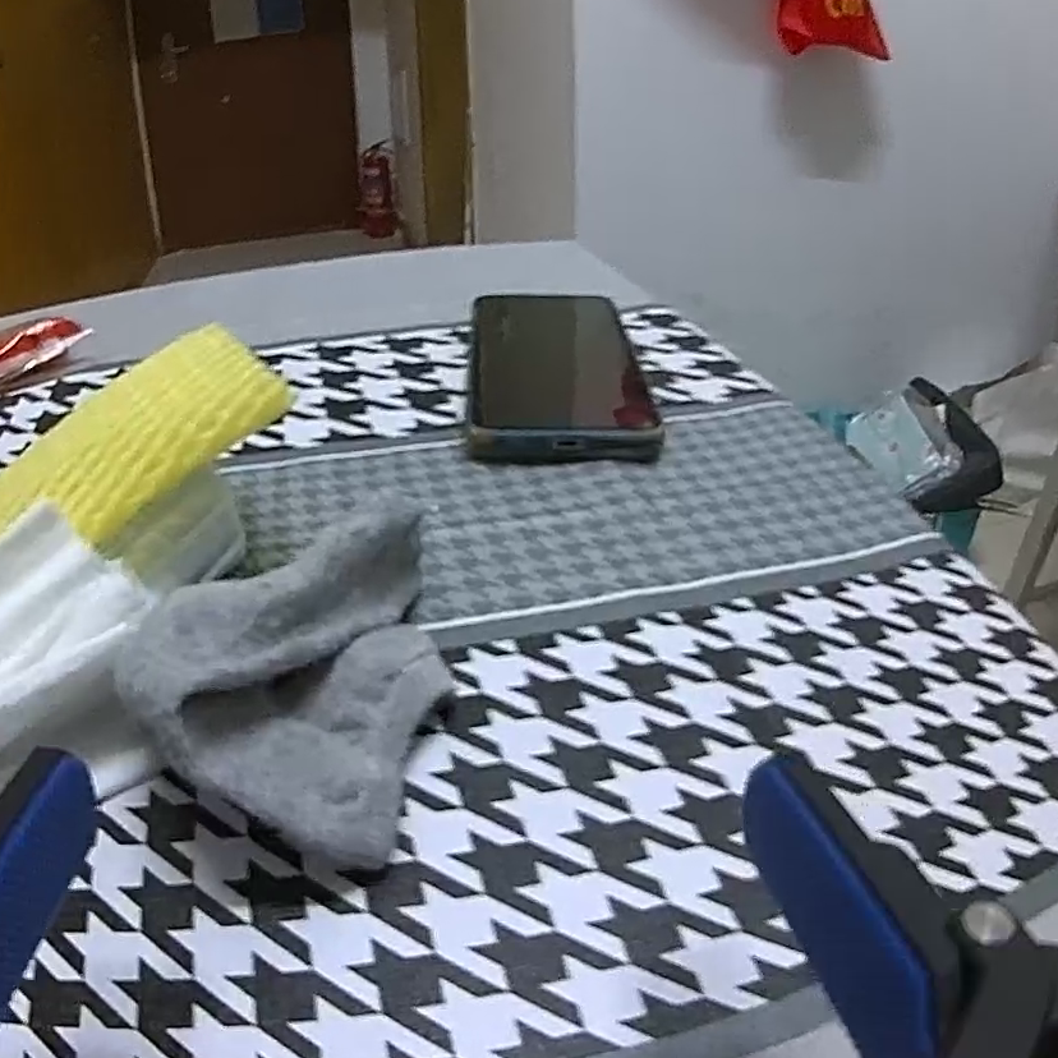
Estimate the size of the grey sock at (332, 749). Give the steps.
True span ≈ 6.8 cm
Endpoints: (259, 577), (382, 865)
Span in the image = √((382 - 259)² + (865 - 577)²) = 313 px
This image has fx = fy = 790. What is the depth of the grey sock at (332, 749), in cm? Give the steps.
Depth = focal length × true span / span in the image = 790 × 6.8 / 313 = 17.2 cm
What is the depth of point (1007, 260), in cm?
137.2
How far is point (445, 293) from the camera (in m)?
0.461
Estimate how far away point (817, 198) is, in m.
1.268
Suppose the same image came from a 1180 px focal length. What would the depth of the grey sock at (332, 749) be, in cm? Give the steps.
Depth = focal length × true span / span in the image = 1180 × 6.8 / 313 = 25.6 cm
